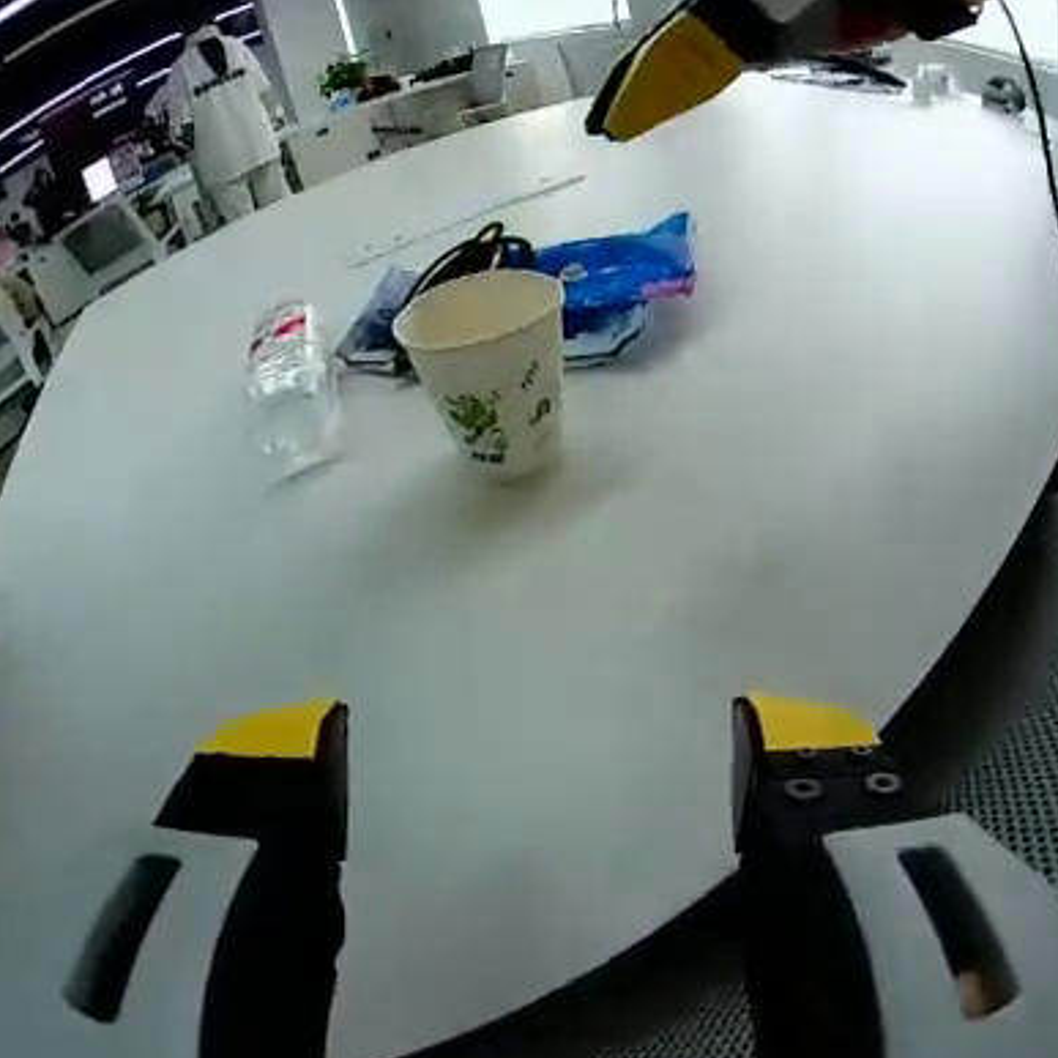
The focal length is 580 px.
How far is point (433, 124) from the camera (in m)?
3.19
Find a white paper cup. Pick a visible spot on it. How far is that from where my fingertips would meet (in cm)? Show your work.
Where the fingertips would meet: at (528, 673), depth ≈ 12.4 cm
White paper cup: at (496, 375), depth ≈ 22.9 cm
Forward = object depth − fingertip depth = 22.9 − 12.4 = 10.5 cm
Right of the fingertips ≈ -1.5 cm
Down from the fingertips ≈ -8.0 cm
Distance = √(forward² + right² + down²) = √(10.5² + (-1.5)² + (-8.0)²) = 13.3 cm
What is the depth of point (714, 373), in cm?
30.7
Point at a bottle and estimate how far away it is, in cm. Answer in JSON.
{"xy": [293, 400], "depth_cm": 29.7}
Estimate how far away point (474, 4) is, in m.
3.81
